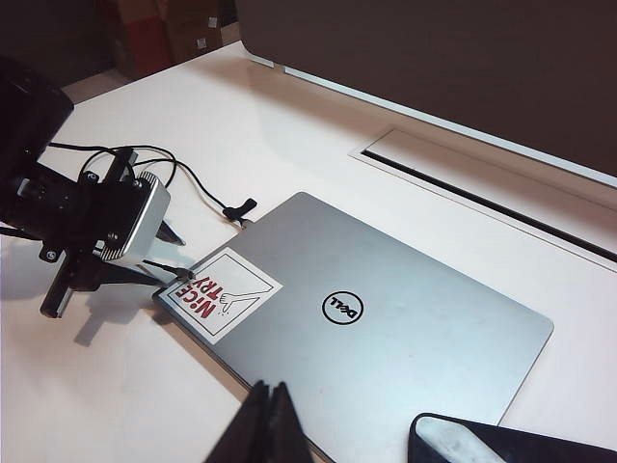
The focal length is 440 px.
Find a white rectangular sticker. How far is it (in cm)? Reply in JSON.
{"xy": [229, 288], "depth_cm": 45.3}
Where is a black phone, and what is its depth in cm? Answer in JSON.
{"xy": [440, 439], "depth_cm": 33.3}
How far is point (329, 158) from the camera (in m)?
0.66
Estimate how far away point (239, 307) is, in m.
0.43
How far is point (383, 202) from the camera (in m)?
0.58
